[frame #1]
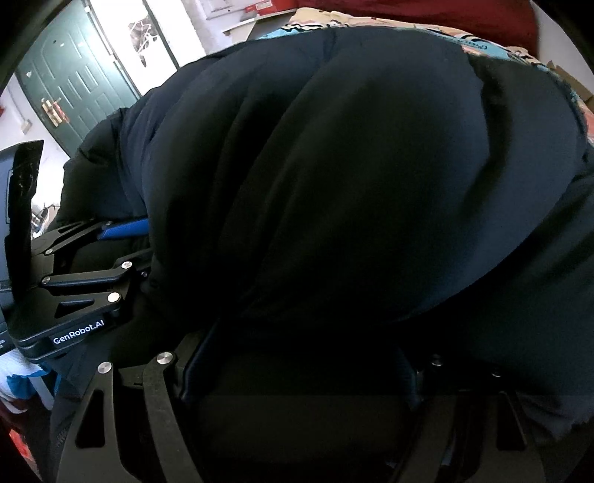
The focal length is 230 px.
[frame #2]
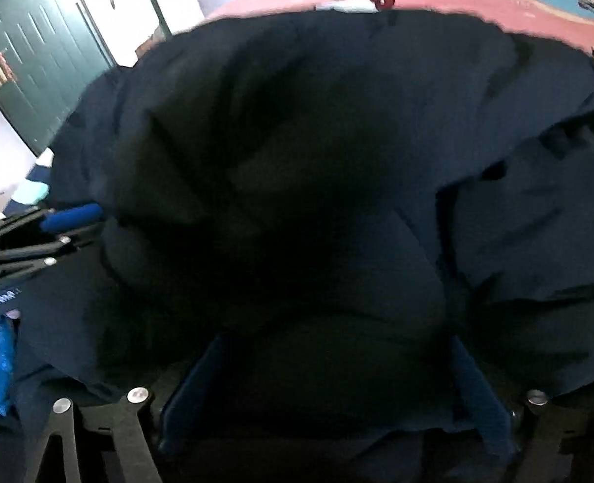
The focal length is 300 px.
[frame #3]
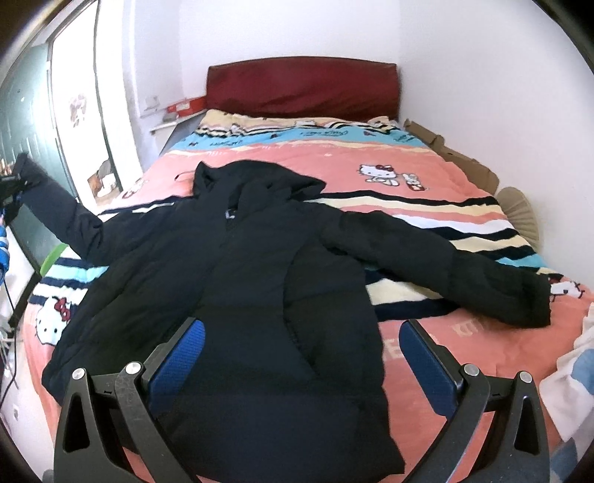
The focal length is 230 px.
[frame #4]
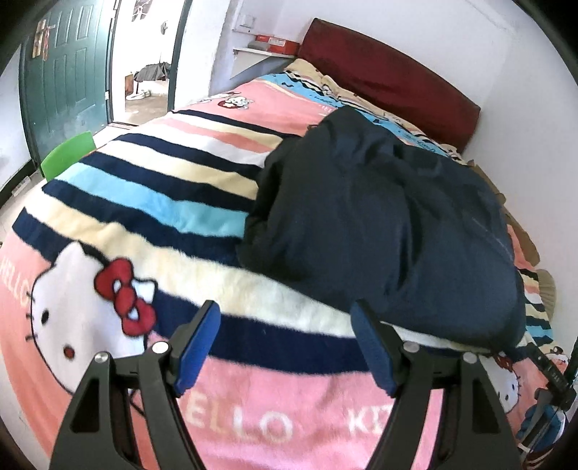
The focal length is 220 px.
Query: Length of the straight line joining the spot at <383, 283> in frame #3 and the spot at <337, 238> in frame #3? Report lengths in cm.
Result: 12.8
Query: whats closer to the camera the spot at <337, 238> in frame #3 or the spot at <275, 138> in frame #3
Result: spot at <337, 238> in frame #3
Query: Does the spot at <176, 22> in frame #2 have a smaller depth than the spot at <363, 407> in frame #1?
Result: No
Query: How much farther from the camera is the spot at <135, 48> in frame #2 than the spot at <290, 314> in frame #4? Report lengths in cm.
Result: 173.0
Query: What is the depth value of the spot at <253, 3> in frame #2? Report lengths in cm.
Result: 65.3
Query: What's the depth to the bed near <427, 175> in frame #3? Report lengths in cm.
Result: 76.4
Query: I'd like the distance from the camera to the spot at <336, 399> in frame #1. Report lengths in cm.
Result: 6.7
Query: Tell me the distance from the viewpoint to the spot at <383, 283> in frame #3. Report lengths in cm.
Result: 34.9
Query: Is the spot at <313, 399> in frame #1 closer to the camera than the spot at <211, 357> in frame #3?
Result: Yes
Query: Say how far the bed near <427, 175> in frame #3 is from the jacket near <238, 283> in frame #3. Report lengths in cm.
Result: 80.9
